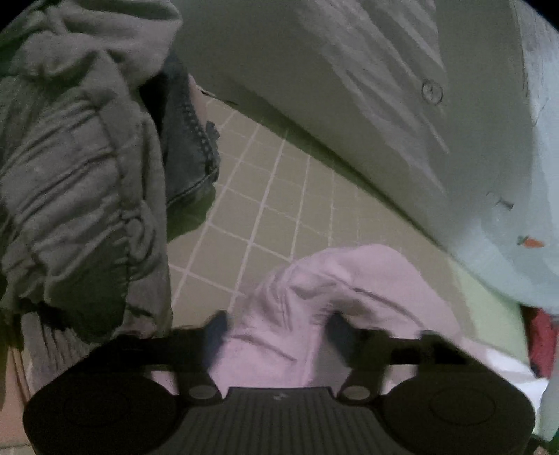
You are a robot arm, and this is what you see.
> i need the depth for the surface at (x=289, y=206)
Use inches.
It's roughly 10.9 inches from the lens.
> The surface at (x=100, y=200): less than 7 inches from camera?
yes
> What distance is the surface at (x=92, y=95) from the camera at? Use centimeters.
The depth is 6.9 centimeters.
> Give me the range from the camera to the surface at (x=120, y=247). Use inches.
Approximately 3.8 inches.
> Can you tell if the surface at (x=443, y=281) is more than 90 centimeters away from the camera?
no
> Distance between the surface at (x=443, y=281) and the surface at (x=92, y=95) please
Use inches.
18.3 inches or so.
